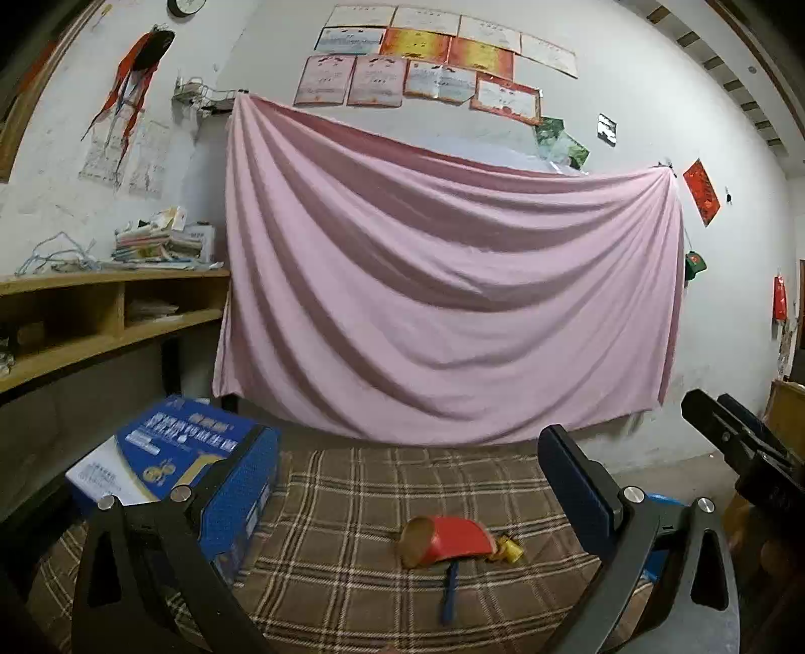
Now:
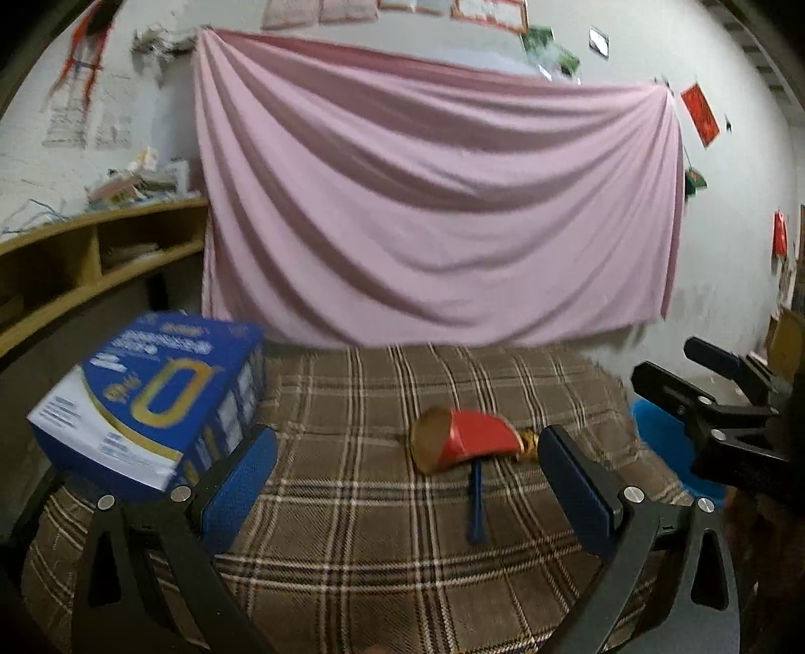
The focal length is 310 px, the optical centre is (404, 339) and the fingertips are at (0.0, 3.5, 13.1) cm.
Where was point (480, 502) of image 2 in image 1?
[453, 593]
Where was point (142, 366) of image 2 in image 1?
[175, 454]
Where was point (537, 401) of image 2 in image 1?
[515, 508]
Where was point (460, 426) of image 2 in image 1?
[442, 534]
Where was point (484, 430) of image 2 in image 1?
[462, 536]
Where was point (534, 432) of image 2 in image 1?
[508, 538]
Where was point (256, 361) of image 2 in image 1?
[271, 456]
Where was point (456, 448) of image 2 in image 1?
[436, 552]
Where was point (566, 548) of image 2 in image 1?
[522, 631]
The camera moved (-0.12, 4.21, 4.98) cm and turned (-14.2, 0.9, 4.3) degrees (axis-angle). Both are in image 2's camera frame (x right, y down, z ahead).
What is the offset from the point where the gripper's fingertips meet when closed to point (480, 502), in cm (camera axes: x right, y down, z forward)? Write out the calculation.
Match in image 1: (453, 593)
Lens distortion: too large to triangulate
Depth by eye ≈ 19.1 cm
Right of the camera ≈ 5.3 cm
Down from the camera ≈ 11.5 cm
From the fingertips = (right, down, depth) - fingertips = (5.3, 11.5, 19.1) - (0.0, 3.5, 13.1) = (5.3, 8.0, 6.0) cm
Would the fingertips close on that exact spot? no
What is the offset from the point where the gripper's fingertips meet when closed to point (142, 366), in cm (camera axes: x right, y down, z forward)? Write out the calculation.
Match in image 1: (175, 454)
Lens distortion: too large to triangulate
Depth by eye ≈ 16.7 cm
Right of the camera ≈ -19.3 cm
Down from the camera ≈ 2.0 cm
From the fingertips = (right, down, depth) - fingertips = (-19.3, 2.0, 16.7) - (0.0, 3.5, 13.1) = (-19.3, -1.5, 3.6) cm
Would the fingertips close on that exact spot? no
